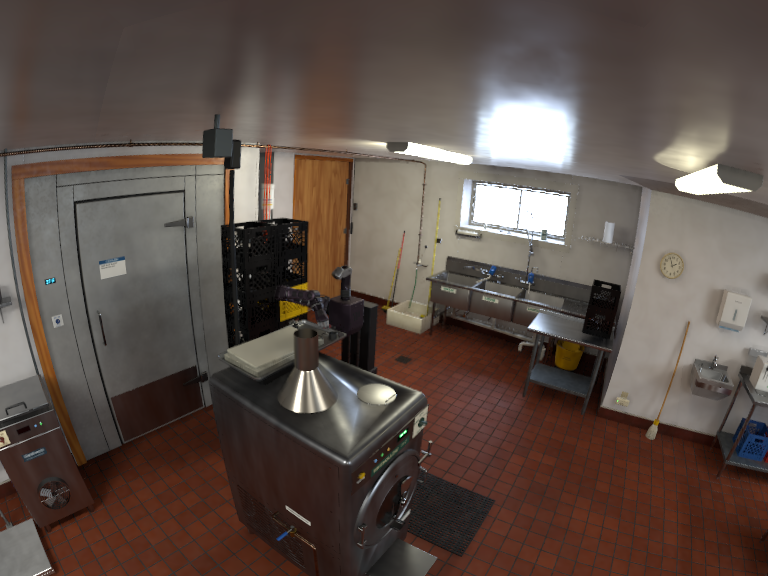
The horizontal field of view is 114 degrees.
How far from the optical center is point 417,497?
2.569 metres

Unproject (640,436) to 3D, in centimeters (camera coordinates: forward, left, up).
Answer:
(316.9, -265.9, -153.9)

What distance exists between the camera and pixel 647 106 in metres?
0.733

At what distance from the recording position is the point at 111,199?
7.478 ft

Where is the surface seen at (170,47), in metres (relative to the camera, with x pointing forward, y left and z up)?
(0.579, 0.425, 0.478)

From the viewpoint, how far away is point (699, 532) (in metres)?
1.860

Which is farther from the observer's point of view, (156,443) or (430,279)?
(430,279)

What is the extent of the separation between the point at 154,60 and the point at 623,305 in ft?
16.554

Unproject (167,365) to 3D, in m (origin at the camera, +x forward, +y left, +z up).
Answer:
(2.967, 1.900, -0.680)

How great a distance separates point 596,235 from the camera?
4460 mm

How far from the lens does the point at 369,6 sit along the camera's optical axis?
1.527 ft

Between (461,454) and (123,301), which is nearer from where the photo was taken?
(123,301)

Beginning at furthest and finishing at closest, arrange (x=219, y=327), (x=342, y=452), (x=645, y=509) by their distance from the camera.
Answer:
(x=219, y=327)
(x=645, y=509)
(x=342, y=452)

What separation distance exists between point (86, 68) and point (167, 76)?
236 mm

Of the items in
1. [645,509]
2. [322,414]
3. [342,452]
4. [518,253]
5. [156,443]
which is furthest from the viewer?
[518,253]

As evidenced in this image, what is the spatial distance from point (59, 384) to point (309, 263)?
4.218 m

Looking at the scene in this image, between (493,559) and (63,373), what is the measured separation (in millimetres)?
3332

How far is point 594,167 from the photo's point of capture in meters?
2.797

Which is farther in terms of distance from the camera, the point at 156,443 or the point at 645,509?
the point at 156,443

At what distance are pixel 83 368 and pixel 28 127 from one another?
6.501 ft

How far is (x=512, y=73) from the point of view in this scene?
29.08 inches

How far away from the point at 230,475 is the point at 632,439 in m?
3.650

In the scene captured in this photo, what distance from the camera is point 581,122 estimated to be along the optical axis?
1.133m
